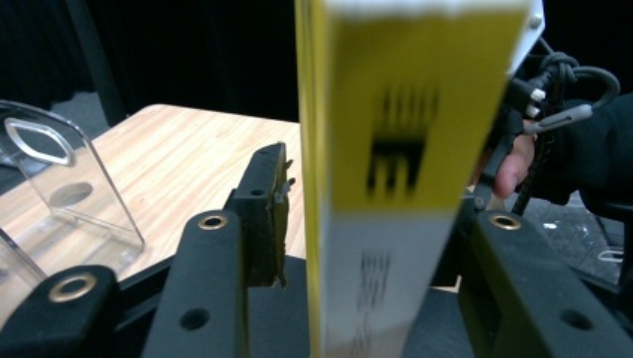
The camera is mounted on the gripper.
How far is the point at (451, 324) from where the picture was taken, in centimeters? About 22.8 centimeters
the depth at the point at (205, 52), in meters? About 1.295 meters
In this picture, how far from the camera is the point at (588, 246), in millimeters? About 1110 millimeters
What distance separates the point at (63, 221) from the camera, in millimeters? About 369 millimeters
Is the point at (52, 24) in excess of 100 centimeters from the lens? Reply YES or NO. YES
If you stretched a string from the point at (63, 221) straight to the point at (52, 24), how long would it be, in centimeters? About 235.3 centimeters
